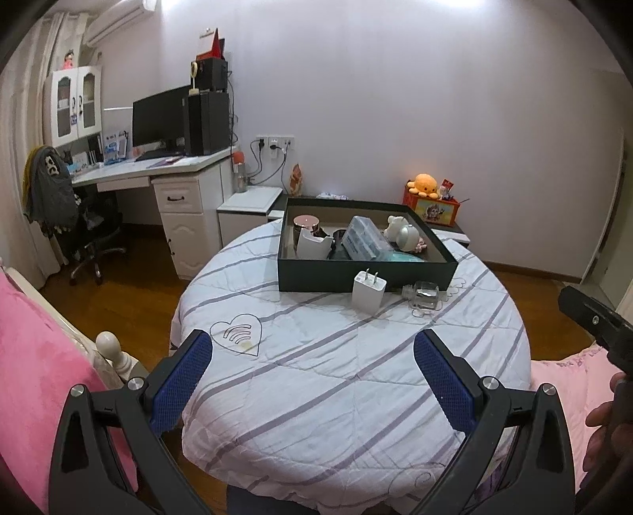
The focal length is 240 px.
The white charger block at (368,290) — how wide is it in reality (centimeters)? 4.1 centimeters
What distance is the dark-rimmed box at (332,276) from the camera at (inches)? 13.1 inches
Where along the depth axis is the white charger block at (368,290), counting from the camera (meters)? 0.306 meters
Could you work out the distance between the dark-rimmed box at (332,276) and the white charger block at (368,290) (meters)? 0.053 meters
